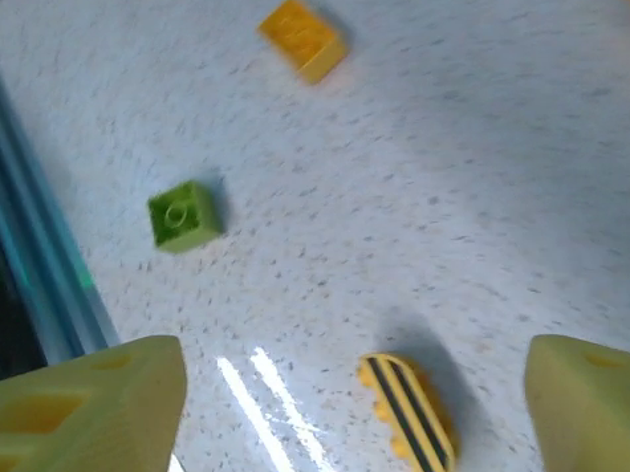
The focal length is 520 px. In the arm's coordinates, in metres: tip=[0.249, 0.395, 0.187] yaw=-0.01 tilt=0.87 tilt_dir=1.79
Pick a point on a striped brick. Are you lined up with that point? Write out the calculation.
Striped brick: pixel (409, 416)
Spot straight below the gripper: (447, 368)
Error right in the picture ≈ -0.014 m
Error up in the picture ≈ -0.019 m
Picture right, in the arm's axes = (cos(yaw), sin(yaw)) = (cos(-0.01), sin(-0.01)) = (1.000, -0.010)
Picture up, in the arm's axes = (-sin(yaw), cos(yaw)) = (0.010, 1.000)
Move = error right × picture right + error up × picture up = -0.014 × (1.000, -0.010) + (-0.019) × (0.010, 1.000) = (-0.014, -0.019) m
Target = tip + move = (0.249, 0.395) + (-0.014, -0.019) = (0.235, 0.376) m
Length of the move = √((-0.014)² + (-0.019)²) = 0.024 m
Lined up (within 0.02 m)? 0.024 ≥ 0.02, so no
